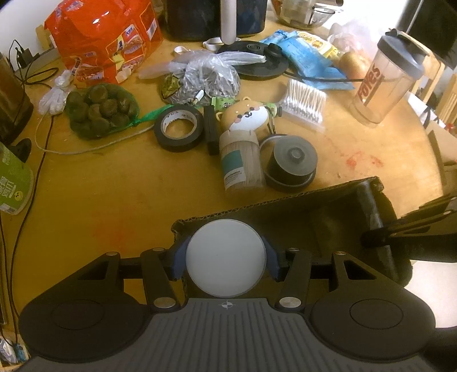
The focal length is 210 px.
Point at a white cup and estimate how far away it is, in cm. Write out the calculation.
Location: (226, 259)
Edge pixels: (186, 258), (266, 258)
Size in pixels = 266 - 186 = 80 px
Physical size ≈ 4.4 cm
Distance from the camera = focal length · physical size / size in pixels = 210 · 4.4 / 80 = 11.6 cm
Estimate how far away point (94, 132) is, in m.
0.260
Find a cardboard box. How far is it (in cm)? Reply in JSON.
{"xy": [286, 200], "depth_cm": 17.9}
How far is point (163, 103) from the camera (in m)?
0.310
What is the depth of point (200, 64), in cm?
27.9
